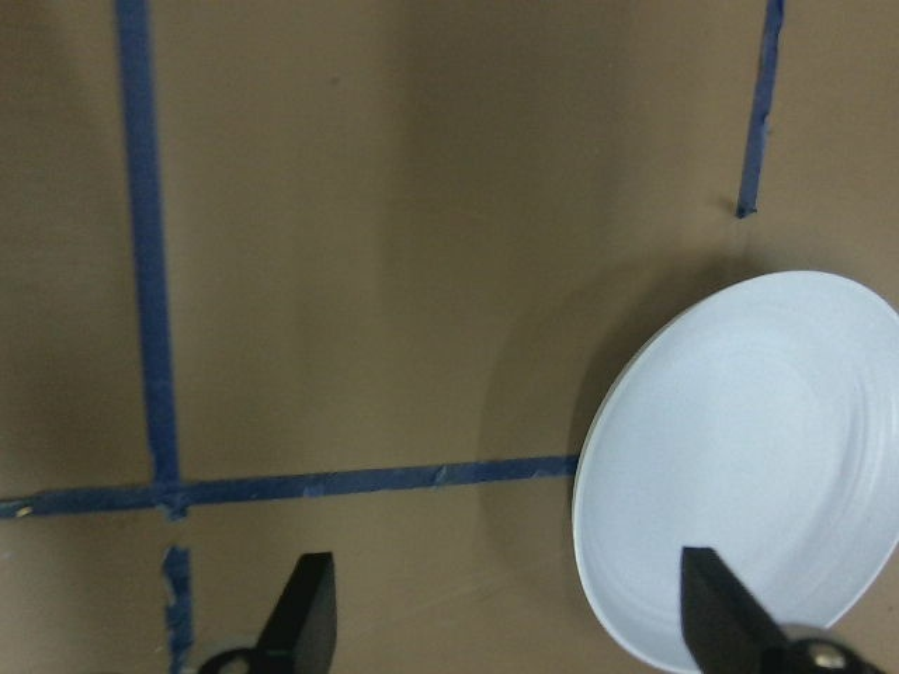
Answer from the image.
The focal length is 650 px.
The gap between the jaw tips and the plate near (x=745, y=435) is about two hundred eight millimetres.
